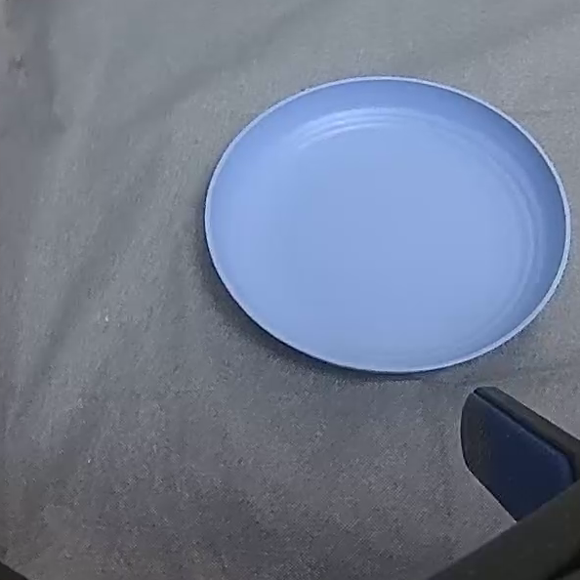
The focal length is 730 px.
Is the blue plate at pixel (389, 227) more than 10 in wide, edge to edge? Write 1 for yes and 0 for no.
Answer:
0
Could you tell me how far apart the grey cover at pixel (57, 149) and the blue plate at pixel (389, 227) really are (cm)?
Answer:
21.5 cm
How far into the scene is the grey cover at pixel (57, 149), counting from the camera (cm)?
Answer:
45.8 cm
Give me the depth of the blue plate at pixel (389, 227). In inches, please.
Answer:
15.4 in
